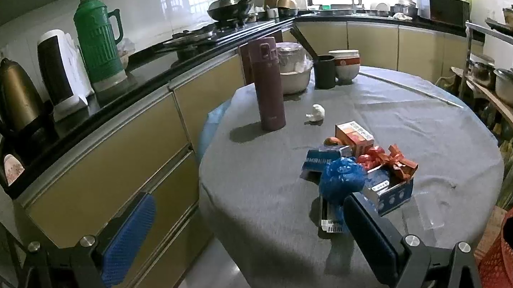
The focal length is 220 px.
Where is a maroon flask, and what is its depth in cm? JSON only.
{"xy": [263, 57], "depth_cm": 44.6}
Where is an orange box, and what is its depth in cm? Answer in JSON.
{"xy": [351, 133], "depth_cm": 40.1}
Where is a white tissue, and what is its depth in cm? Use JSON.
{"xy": [317, 115], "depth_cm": 52.1}
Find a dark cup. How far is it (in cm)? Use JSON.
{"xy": [325, 70], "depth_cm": 68.2}
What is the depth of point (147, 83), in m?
0.54
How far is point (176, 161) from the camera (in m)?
0.69
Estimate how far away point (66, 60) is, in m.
0.39
